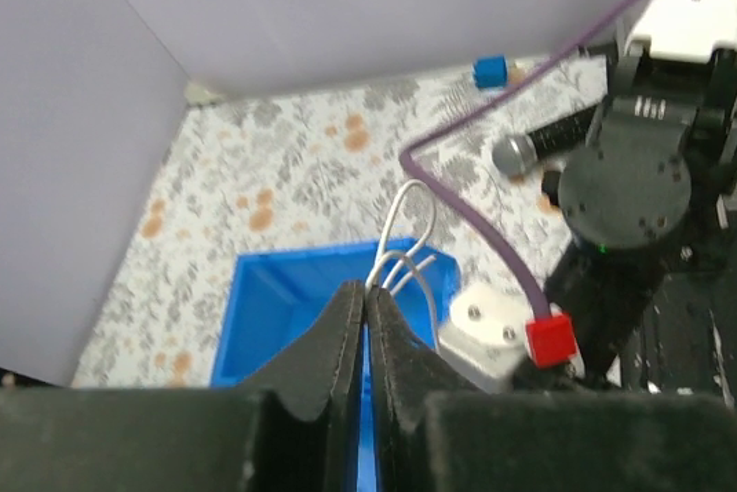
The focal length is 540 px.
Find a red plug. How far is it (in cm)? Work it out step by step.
Location: (551, 336)
Endpoints: (546, 319), (557, 363)
Span in pixels = √((557 − 546)² + (363 − 319)²) = 45 px
Physical span ≈ 2.0 cm
Depth = focal length × physical span / span in pixels = 540 × 2.0 / 45 = 24.0 cm
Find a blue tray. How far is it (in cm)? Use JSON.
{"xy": [281, 288], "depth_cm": 64.9}
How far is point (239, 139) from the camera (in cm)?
89.3
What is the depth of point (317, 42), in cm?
85.7
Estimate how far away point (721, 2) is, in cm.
29.9
